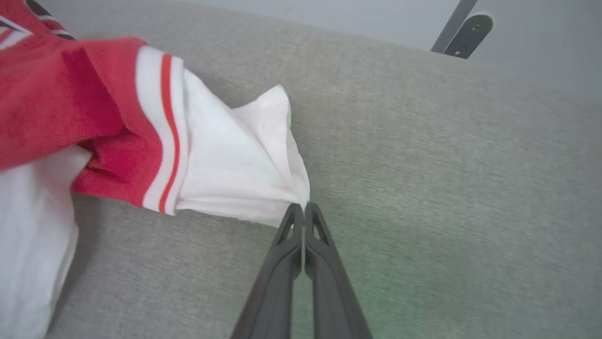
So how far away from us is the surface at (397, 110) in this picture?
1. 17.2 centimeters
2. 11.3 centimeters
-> 1.
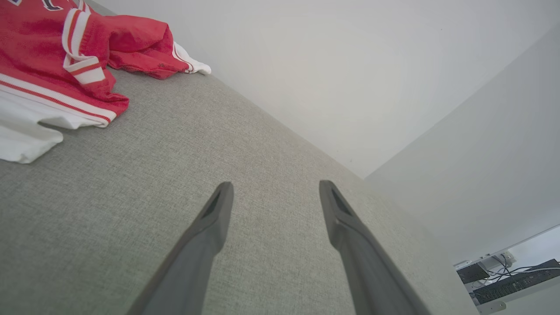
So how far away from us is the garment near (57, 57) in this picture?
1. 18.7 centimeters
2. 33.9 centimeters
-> 1.
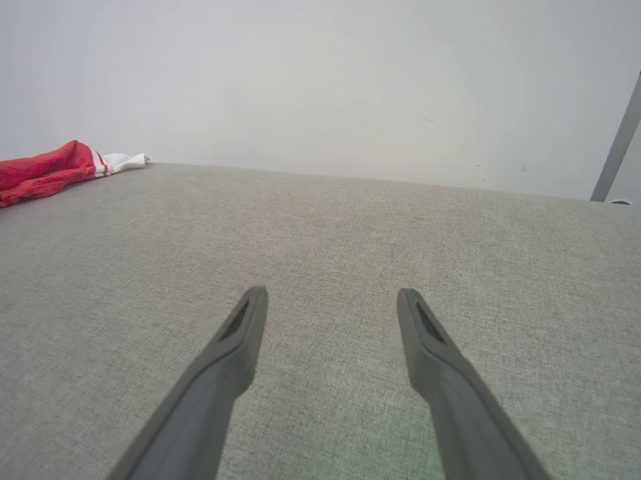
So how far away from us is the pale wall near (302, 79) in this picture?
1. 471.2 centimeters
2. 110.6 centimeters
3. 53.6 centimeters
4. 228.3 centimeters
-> 3.
